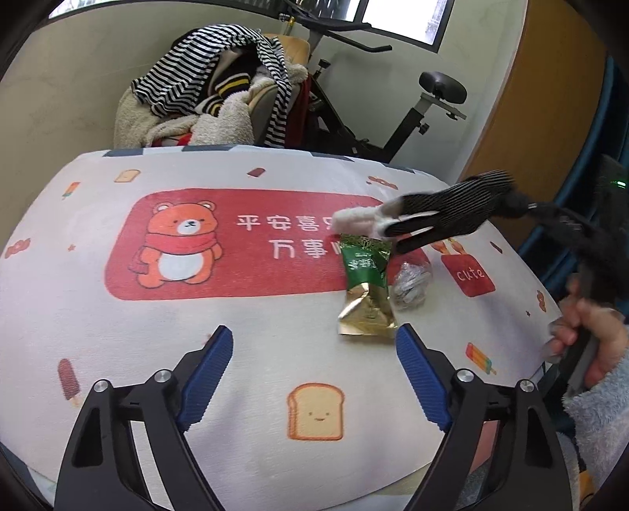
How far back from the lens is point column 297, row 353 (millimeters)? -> 176 mm
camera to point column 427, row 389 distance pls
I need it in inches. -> 3.0 in
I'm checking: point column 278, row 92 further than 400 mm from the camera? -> yes
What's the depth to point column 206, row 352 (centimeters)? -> 8.7 cm
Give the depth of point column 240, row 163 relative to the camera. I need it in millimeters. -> 374 mm
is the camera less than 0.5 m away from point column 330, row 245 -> yes
